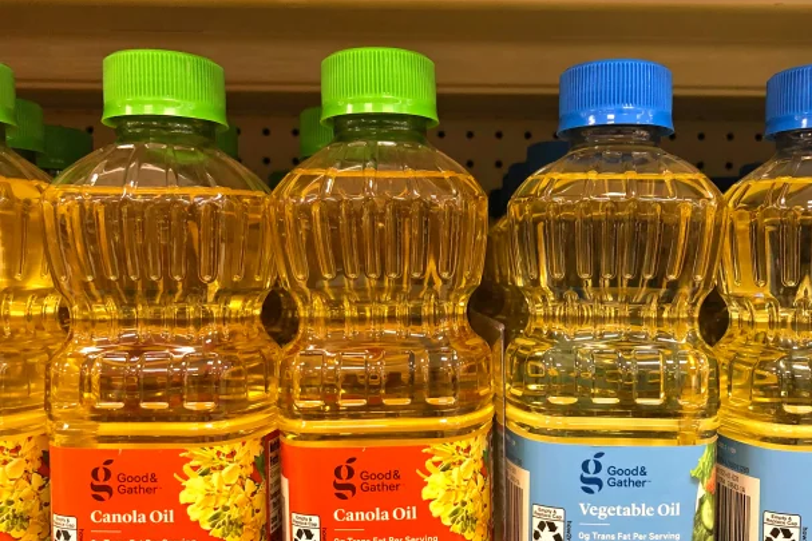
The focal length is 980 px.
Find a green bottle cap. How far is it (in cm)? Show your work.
Location: (162, 86)
Endpoints: (103, 82), (224, 91)
Span in pixels = sqrt((224 - 103)**2 + (91 - 82)**2) = 121 px
True span ~ 4.3 cm
Depth = focal length * true span / span in pixels = 980 * 4.3 / 121 = 34.8 cm
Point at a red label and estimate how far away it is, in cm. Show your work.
Location: (166, 517)
Endpoints: (54, 530), (278, 504)
Span in pixels = sqrt((278 - 54)**2 + (530 - 504)**2) = 226 px
True span ~ 8.0 cm
Depth = focal length * true span / span in pixels = 980 * 8.0 / 226 = 34.7 cm
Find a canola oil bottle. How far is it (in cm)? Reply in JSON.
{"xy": [385, 380], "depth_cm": 36.5}
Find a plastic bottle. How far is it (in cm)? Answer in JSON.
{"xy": [162, 381], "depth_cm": 35.7}
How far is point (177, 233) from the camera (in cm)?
37.5
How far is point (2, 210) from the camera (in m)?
0.383
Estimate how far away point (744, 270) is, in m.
0.400
